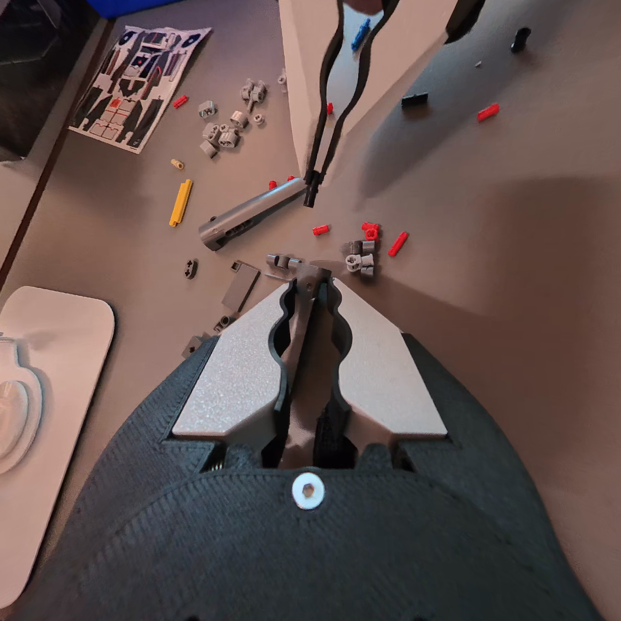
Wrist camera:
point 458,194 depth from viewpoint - 6 inches.
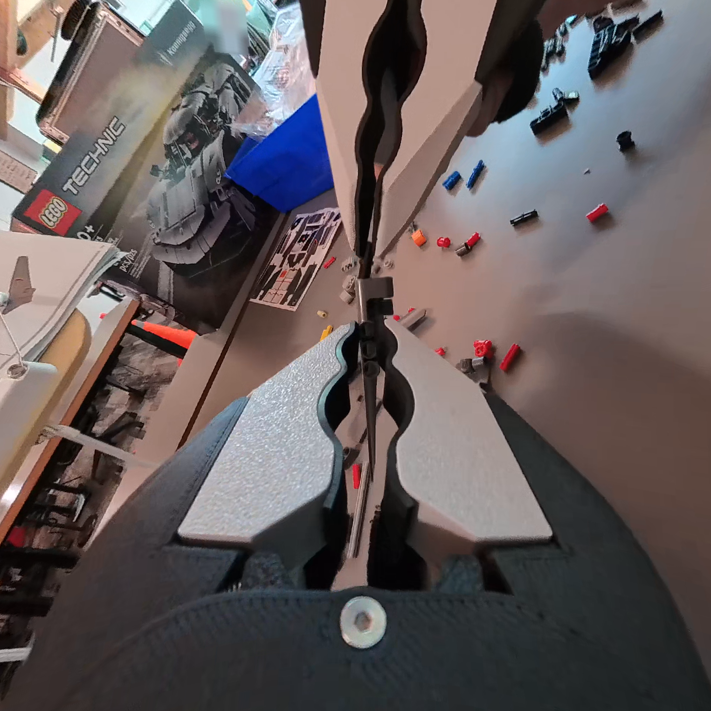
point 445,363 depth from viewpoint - 4 inches.
